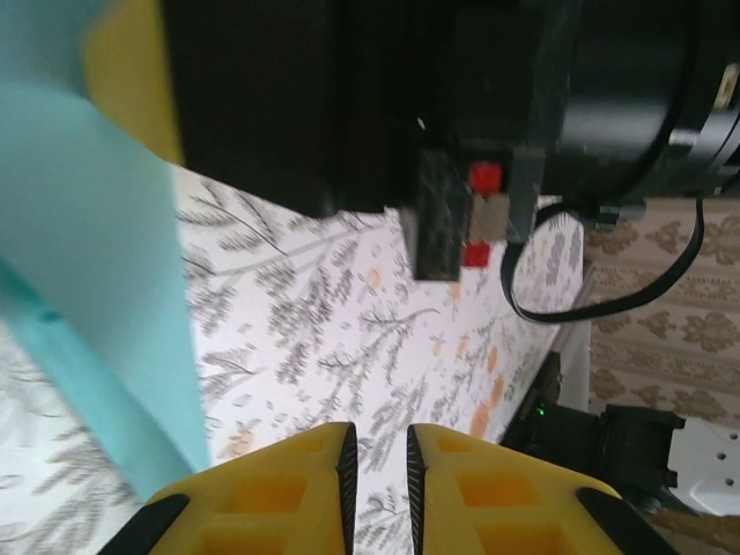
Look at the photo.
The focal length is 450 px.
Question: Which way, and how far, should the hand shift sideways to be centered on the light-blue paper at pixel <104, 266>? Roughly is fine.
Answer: Probably 8 centimetres to the left.

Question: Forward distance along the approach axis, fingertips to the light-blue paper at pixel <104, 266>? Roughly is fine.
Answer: 4 centimetres in the pointing direction.

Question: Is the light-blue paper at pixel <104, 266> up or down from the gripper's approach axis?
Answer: Move up.

